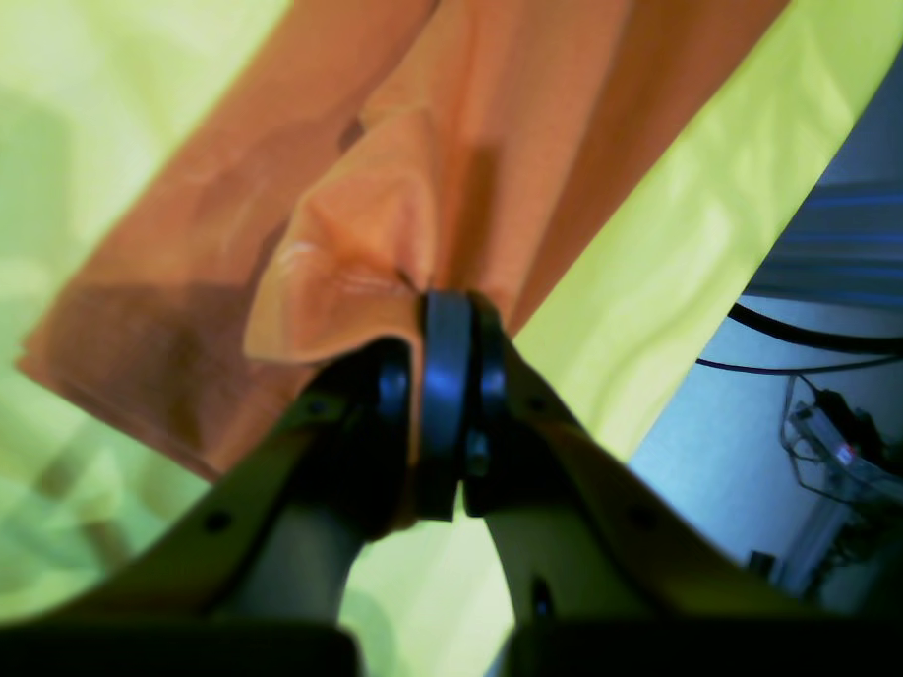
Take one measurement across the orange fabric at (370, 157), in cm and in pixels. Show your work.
Real span ~ 12.4 cm
Opposite edges: (255, 61), (542, 299)
Span in the image = sqrt((542 - 255)**2 + (299 - 61)**2) = 373 px
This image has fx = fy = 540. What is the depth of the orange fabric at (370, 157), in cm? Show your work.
Distance from the camera = focal length * real span / span in the image = 540 * 12.4 / 373 = 18.0 cm
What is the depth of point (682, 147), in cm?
21.6
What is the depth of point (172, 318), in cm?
16.1
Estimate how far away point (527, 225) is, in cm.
17.8
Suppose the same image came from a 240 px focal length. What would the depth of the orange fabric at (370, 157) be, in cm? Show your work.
Distance from the camera = focal length * real span / span in the image = 240 * 12.4 / 373 = 8.0 cm
